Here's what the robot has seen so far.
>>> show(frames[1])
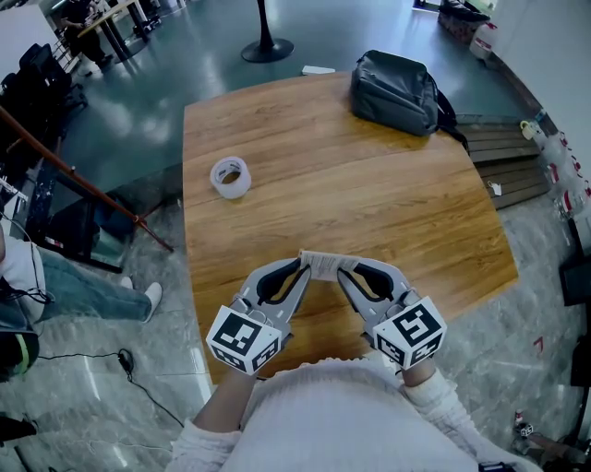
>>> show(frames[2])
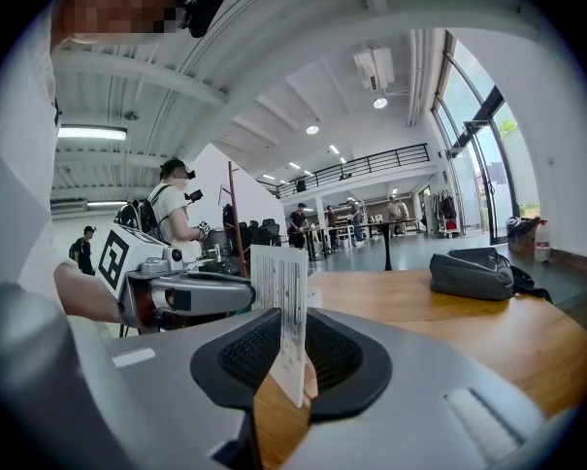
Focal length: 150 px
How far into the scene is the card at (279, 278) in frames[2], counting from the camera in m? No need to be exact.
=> approximately 0.1 m
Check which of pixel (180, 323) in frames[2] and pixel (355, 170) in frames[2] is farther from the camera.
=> pixel (355, 170) in frames[2]
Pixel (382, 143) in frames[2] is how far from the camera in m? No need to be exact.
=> approximately 4.7 m
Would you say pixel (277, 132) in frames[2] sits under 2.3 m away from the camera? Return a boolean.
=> false
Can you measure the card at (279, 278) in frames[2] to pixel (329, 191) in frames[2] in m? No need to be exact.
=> approximately 6.6 m
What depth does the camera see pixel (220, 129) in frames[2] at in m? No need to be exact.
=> approximately 1.7 m
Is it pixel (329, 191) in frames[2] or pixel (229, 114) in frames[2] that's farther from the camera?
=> pixel (329, 191) in frames[2]
